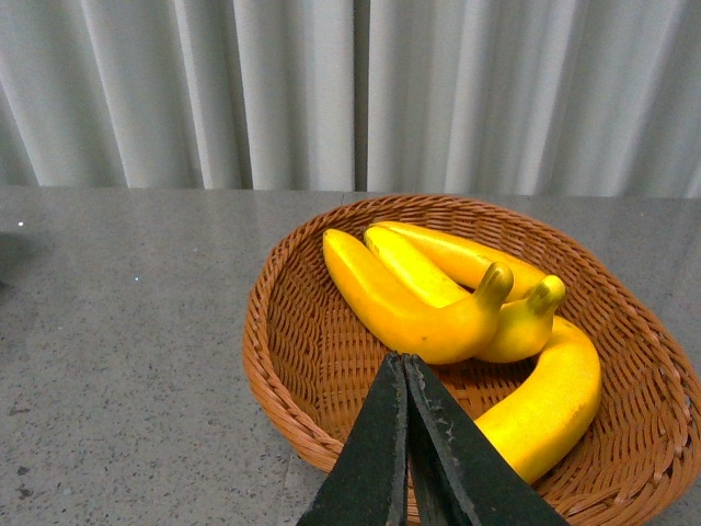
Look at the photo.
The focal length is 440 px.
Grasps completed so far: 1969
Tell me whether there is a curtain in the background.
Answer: Yes, there is a light grey curtain in the background.
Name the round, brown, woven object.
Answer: A wicker basket
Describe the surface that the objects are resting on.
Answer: A grey, speckled tabletop
distance from camera to pixel (279, 78)? Give it in metres.
Answer: ~0.611 meters
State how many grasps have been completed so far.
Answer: 1969 grasps
At what distance from the camera does the bananas @ (405, 301) appear? Give it in metres.
Answer: ~0.317 meters
